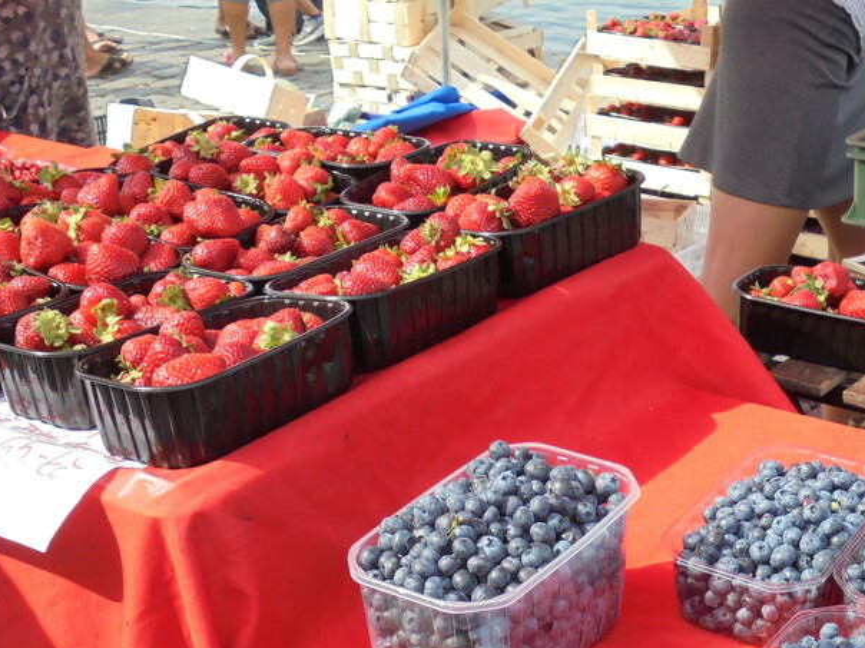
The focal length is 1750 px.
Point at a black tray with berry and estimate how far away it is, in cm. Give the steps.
Location: (224, 391)
Edge pixels: (100, 431), (350, 345)
Span in the image = √((350 - 100)² + (431 - 345)²) = 264 px
Actual span ≈ 17.4 cm
Depth = focal length · actual span / span in the image = 1750 · 17.4 / 264 = 115.3 cm
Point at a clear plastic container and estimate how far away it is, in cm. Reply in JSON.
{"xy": [501, 628], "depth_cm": 106.4}
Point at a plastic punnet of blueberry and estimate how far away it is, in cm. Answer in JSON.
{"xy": [493, 584], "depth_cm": 106.4}
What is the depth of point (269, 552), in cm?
115.0
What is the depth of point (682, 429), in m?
1.434
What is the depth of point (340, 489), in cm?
120.6
